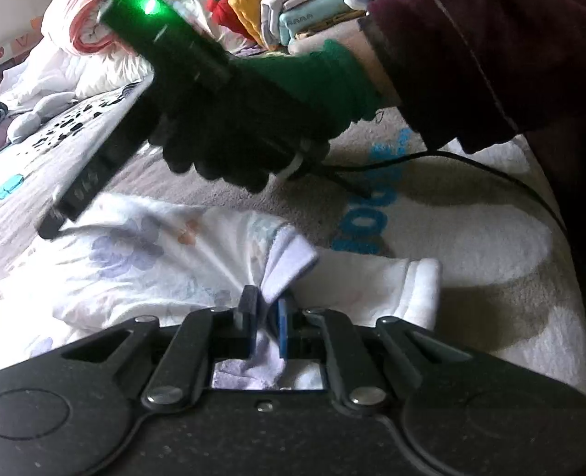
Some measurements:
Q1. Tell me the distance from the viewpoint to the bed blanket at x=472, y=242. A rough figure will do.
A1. about 19 cm

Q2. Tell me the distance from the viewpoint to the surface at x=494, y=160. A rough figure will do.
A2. about 24 cm

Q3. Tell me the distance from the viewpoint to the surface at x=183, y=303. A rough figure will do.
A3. about 15 cm

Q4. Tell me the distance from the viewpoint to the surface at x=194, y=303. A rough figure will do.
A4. about 15 cm

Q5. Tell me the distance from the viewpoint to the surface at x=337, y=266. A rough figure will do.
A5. about 16 cm

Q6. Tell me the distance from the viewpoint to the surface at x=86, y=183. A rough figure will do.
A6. about 17 cm

